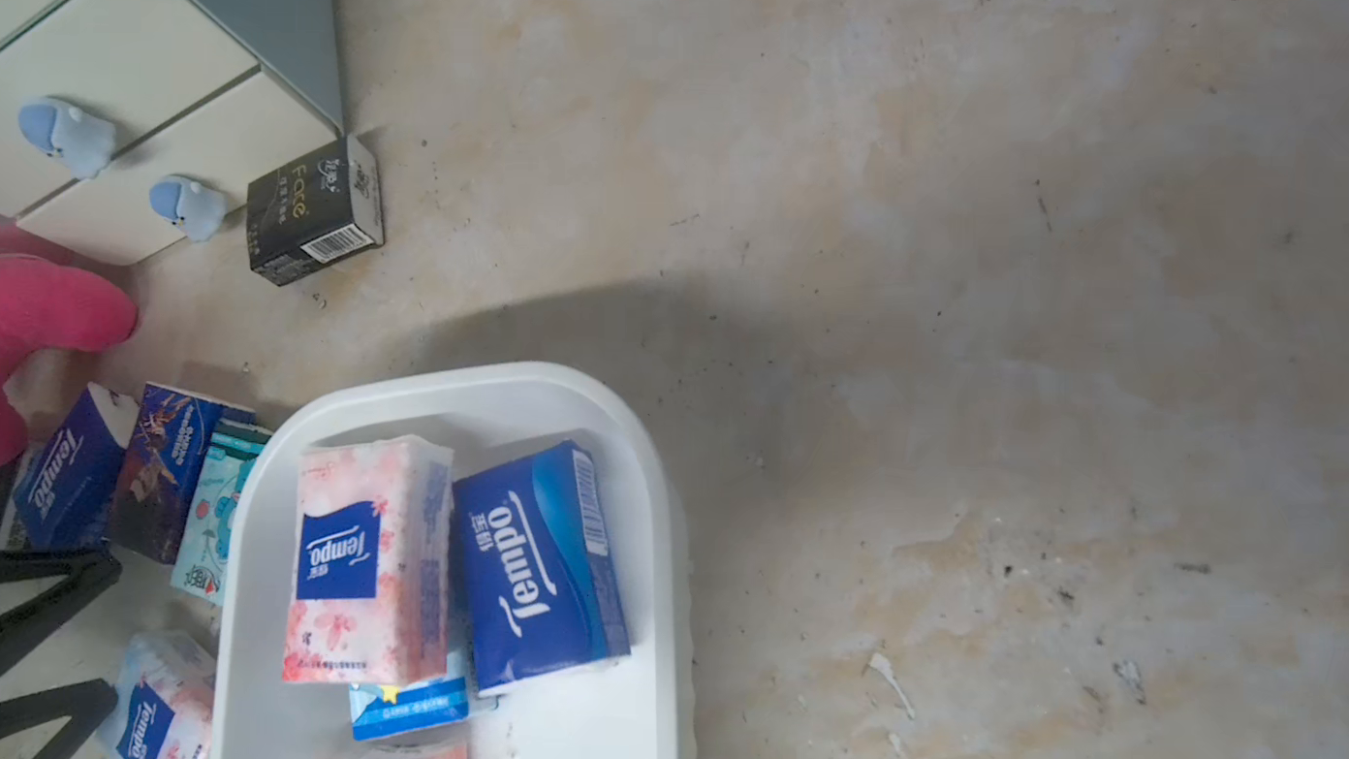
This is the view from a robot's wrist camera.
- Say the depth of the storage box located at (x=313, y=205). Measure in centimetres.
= 30.3
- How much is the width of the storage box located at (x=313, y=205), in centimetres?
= 6.9
